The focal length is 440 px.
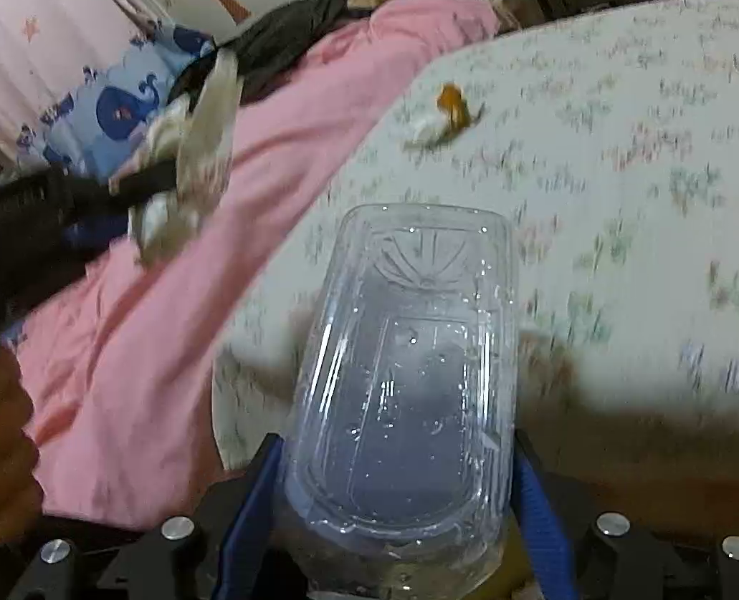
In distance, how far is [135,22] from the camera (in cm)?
124.4

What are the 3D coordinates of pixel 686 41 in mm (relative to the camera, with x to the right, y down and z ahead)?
(268, -234, 260)

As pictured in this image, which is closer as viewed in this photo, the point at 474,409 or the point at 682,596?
the point at 682,596

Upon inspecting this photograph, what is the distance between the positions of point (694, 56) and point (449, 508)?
374 millimetres

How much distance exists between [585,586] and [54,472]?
0.38m

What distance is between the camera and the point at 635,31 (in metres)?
0.32

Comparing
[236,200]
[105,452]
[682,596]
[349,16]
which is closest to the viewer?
[682,596]

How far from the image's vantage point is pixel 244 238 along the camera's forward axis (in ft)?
1.21

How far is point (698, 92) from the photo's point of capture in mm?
209

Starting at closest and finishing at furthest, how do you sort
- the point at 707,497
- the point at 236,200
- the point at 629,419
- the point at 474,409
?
the point at 474,409, the point at 629,419, the point at 707,497, the point at 236,200

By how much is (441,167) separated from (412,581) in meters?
0.28

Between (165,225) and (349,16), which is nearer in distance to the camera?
(165,225)

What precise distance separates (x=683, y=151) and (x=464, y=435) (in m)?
0.20

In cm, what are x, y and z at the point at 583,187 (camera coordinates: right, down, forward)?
(11.3, -6.2, 21.1)

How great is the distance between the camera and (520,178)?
0.25 meters

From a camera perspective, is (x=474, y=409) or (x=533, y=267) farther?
(x=533, y=267)

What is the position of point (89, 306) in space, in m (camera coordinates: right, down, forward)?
(-0.450, 0.003, 0.608)

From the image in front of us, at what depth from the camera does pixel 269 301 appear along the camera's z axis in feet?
0.99

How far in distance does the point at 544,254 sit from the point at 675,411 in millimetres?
97

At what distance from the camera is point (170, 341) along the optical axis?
317 millimetres

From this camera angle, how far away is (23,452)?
0.14 meters

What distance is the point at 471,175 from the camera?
0.916ft

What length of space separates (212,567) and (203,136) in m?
0.17
